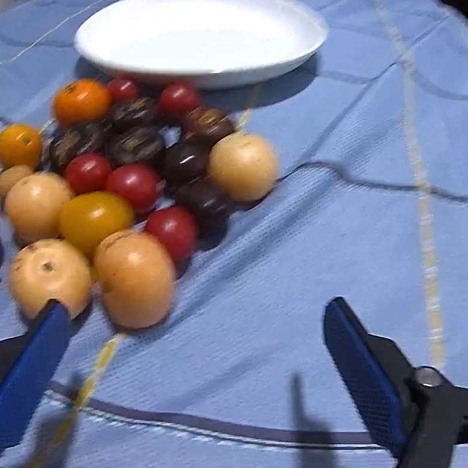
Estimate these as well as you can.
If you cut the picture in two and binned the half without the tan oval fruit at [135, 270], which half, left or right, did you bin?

right

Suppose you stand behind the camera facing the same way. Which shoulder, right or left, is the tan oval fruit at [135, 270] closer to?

left

